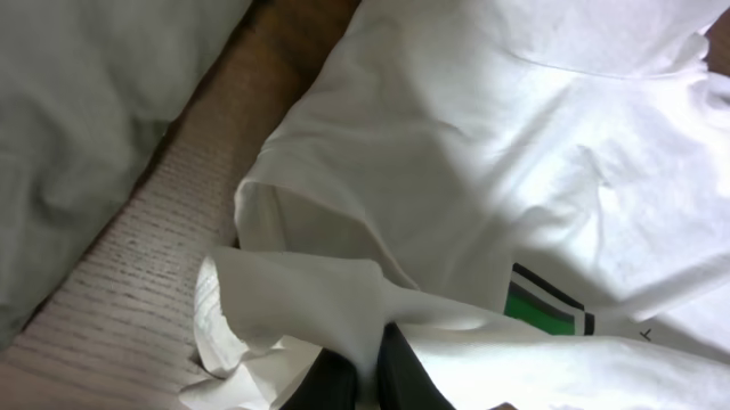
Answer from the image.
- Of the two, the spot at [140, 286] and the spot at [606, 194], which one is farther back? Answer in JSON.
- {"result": "spot at [606, 194]"}
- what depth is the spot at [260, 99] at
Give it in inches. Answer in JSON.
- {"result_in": 7.1}
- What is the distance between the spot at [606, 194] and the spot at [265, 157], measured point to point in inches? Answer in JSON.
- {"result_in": 7.8}
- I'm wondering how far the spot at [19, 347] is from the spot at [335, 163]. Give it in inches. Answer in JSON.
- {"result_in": 6.8}
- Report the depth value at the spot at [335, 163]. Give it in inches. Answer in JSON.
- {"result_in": 7.2}
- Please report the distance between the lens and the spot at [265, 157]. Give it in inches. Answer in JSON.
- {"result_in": 6.8}
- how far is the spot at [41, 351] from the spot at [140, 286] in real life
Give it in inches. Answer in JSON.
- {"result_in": 2.1}
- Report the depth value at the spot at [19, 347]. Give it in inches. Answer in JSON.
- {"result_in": 6.8}
